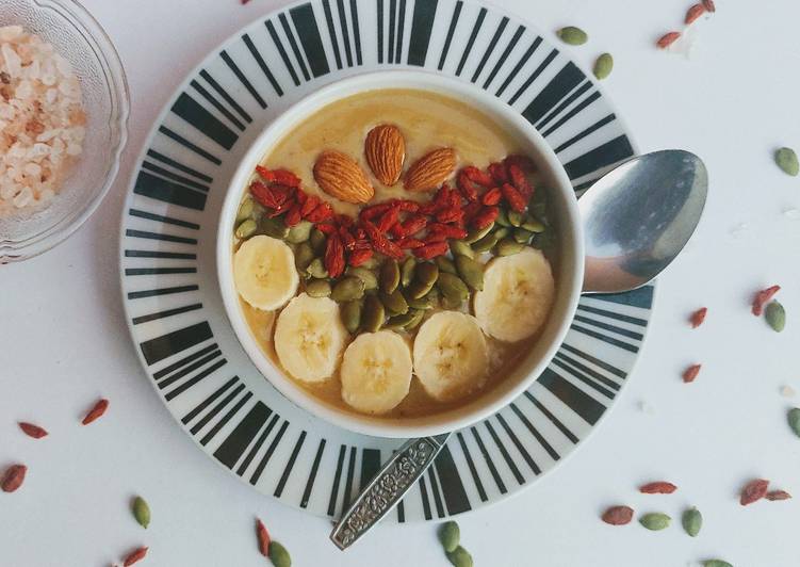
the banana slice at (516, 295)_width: 2.6 centimeters.
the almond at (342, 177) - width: 1.5 centimeters.
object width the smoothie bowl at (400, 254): 12.9 centimeters.
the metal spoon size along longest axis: 19.5 centimeters.
